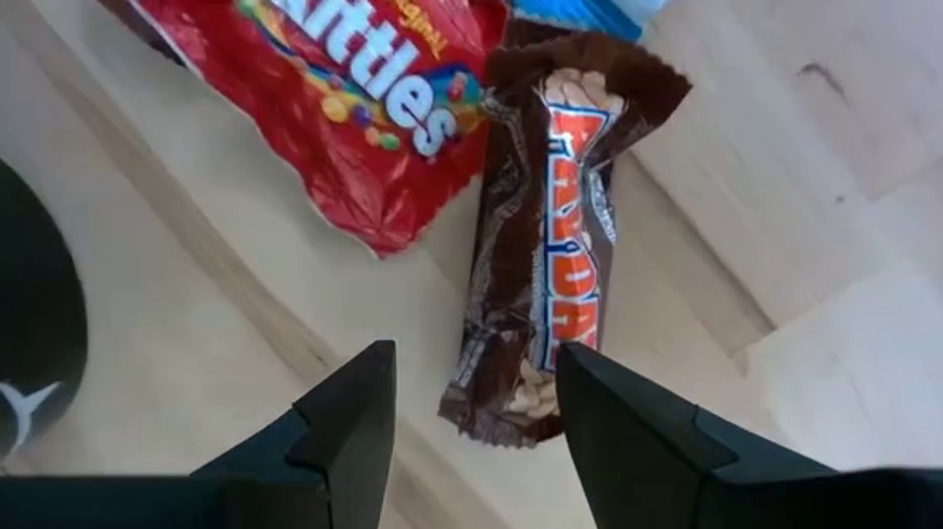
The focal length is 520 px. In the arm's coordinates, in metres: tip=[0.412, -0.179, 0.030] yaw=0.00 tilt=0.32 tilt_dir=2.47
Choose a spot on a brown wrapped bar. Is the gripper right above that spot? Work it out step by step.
Brown wrapped bar: pixel (547, 262)
Where the gripper would land: (495, 362)
Error right in the image ≈ 0.011 m
Error up in the image ≈ 0.022 m
Image right, in the arm's axes = (cos(yaw), sin(yaw)) = (cos(0.00), sin(0.00)) = (1.000, 0.000)
Image up, in the arm's axes = (-sin(yaw), cos(yaw)) = (0.000, 1.000)
Move = error right · image right + error up · image up = 0.011 · (1.000, 0.000) + 0.022 · (0.000, 1.000) = (0.011, 0.022) m
Target = tip + move = (0.412, -0.179) + (0.011, 0.022) = (0.423, -0.157) m
Distance to move = √(0.011² + 0.022²) = 0.025 m
Lined up (within 0.02 m)? 0.025 ≥ 0.02, so no
